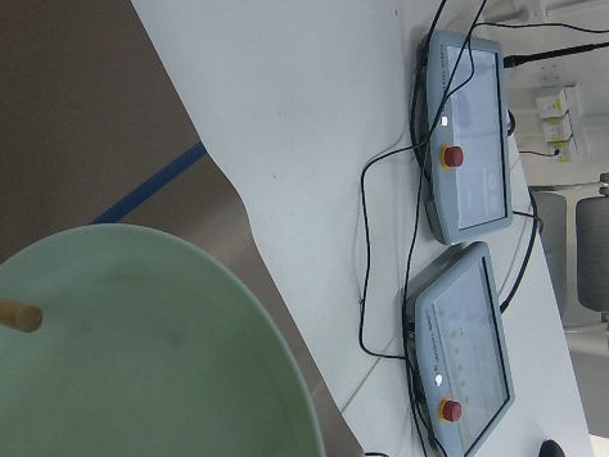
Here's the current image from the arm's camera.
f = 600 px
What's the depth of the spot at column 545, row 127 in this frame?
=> ~238.2 centimetres
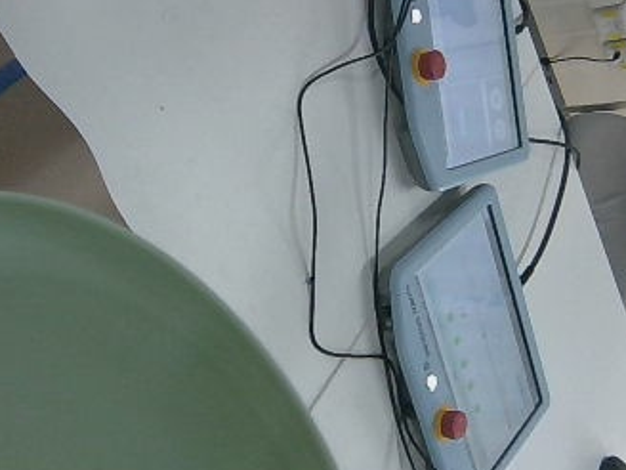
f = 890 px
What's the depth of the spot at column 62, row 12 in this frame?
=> ~59.5 centimetres
